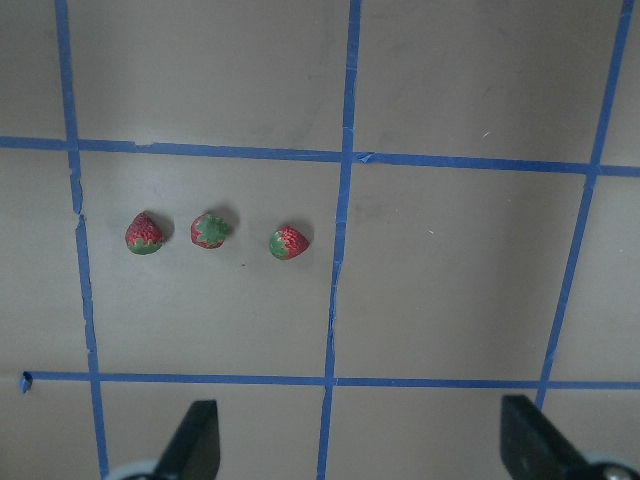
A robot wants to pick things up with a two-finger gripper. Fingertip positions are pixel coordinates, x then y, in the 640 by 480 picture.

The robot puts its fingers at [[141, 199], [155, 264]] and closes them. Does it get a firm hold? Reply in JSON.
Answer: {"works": true}

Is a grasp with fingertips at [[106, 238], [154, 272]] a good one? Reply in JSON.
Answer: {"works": false, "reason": "misses"}

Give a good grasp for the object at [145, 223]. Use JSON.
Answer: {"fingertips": [[124, 211], [169, 254]]}

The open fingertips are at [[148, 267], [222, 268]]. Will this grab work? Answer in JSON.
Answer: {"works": false, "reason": "misses"}

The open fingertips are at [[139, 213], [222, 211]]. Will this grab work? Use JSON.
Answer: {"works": false, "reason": "blocked"}

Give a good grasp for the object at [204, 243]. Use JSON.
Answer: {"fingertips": [[186, 211], [236, 243]]}

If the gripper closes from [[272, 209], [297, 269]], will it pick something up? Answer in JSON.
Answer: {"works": true}

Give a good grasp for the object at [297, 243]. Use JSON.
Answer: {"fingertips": [[276, 215], [297, 261]]}

